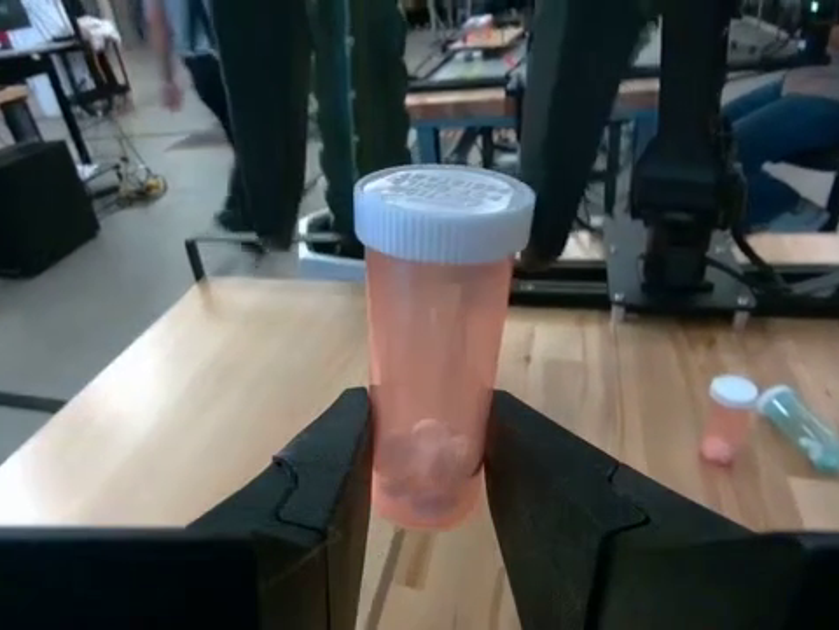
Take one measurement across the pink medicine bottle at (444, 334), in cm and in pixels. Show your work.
Physical size ≈ 6.3 cm
Endpoints: (444, 167), (444, 527)
Size in the image = 527 - 167 = 360 px
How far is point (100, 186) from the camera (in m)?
3.807
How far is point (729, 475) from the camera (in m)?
0.384
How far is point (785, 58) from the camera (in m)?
1.410
